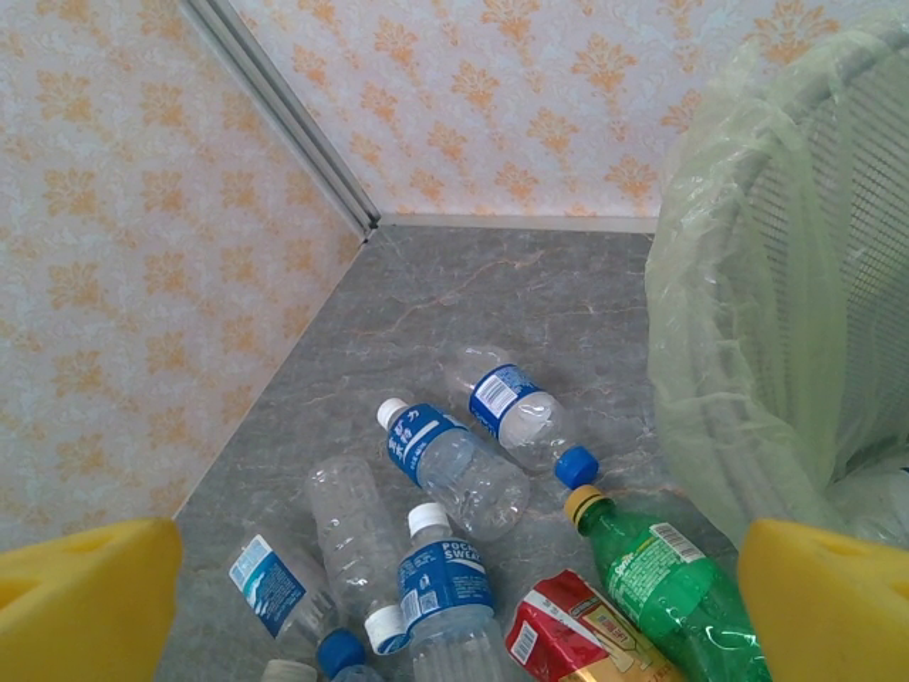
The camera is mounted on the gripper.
To grasp the labelled bottle seen at (x=480, y=489), the gripper must open about 5.8cm.
The vector from the labelled bottle seen at (x=480, y=489) to the blue label seen at (x=443, y=576) has a length of 6.4cm.
From the viewpoint of this photo, the blue label seen at (x=443, y=576) is 37.3cm away.
The camera is separated from the green bottle seen at (x=673, y=590) by 31.1cm.
Seen from the camera, the labelled bottle seen at (x=480, y=489) lies at a depth of 40.4cm.
